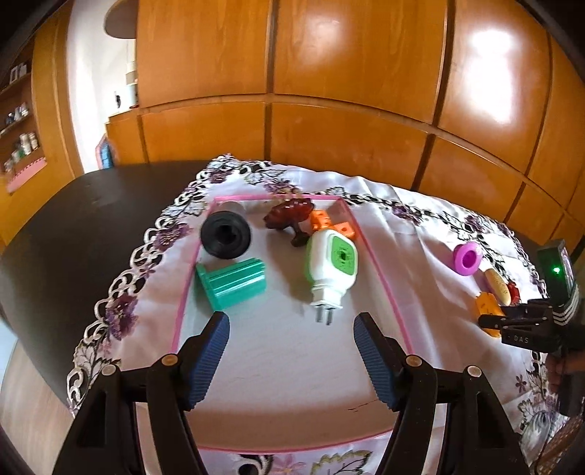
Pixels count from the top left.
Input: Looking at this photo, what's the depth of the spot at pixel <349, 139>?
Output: 45 centimeters
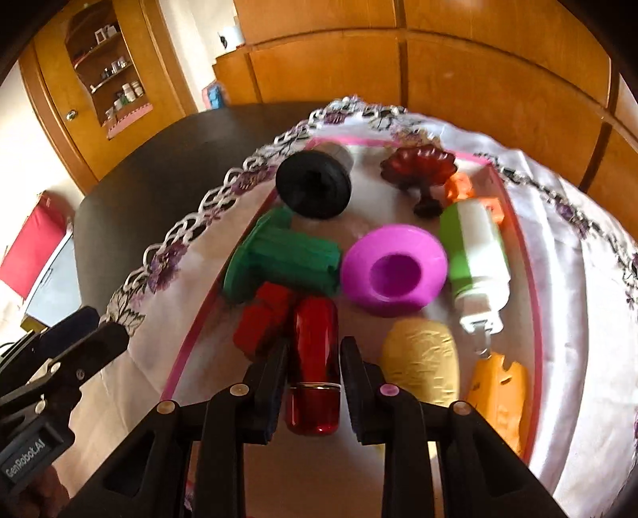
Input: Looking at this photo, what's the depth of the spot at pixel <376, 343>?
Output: 13 centimeters
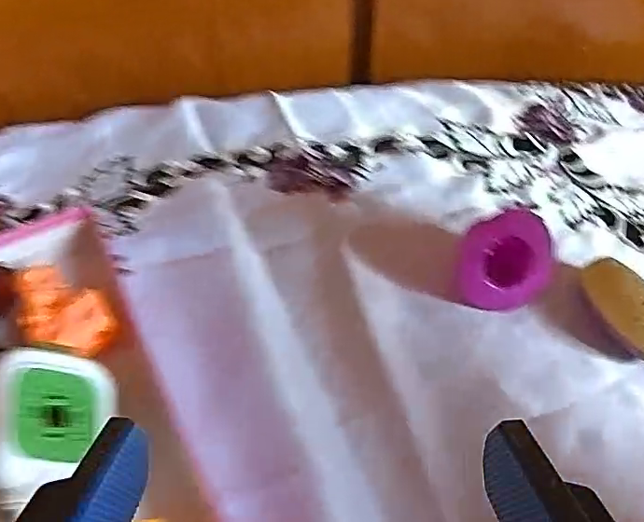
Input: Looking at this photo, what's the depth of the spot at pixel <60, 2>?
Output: 41 centimeters
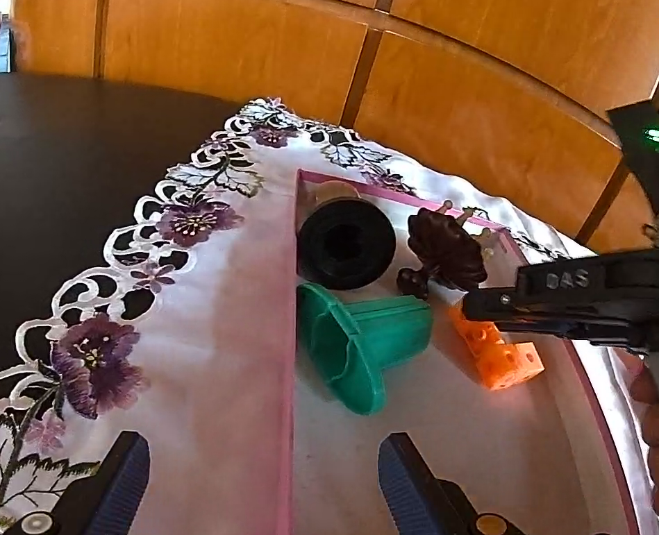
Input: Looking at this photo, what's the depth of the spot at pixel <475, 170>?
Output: 56 centimeters
